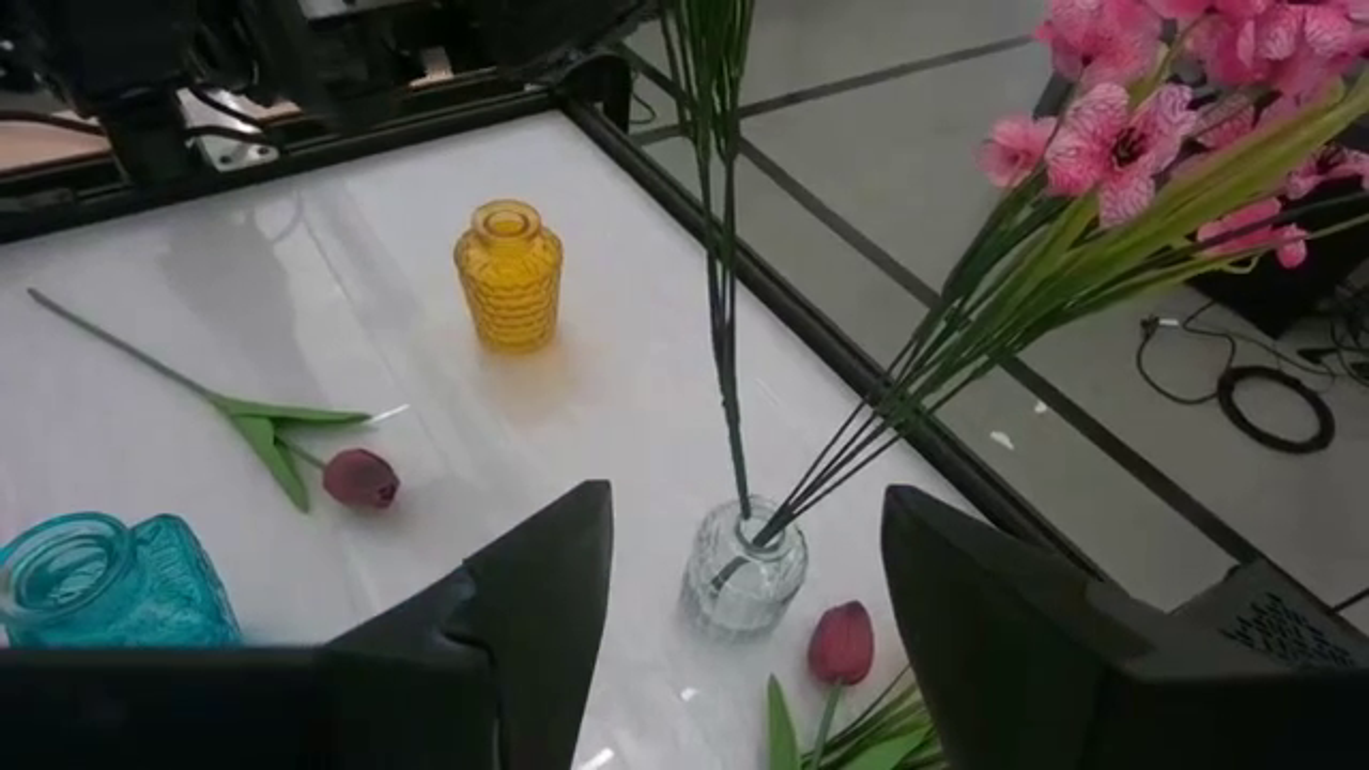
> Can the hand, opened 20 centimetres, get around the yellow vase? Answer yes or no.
Yes
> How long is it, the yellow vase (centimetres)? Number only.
10.9
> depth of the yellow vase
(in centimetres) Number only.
45.9
